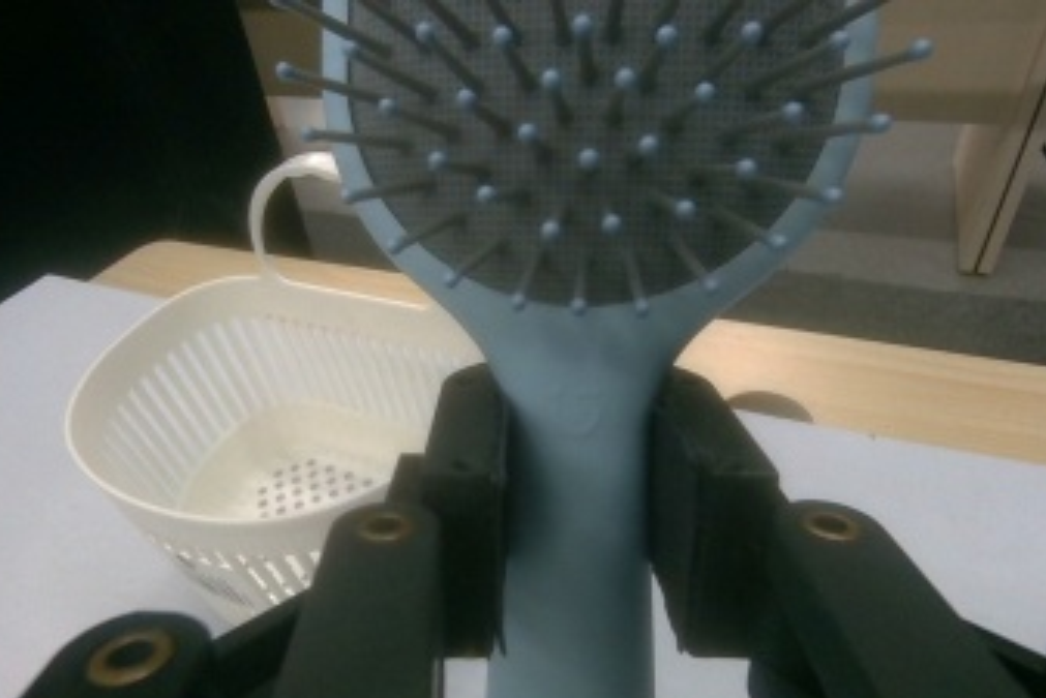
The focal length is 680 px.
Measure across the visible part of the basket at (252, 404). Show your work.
Physical size ≈ 12.3 cm
Edges: (143, 532), (378, 298)
Size in the image = √((378 - 143)² + (532 - 298)²) = 332 px
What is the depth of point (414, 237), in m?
0.084
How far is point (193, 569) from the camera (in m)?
0.222
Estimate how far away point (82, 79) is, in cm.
123.2
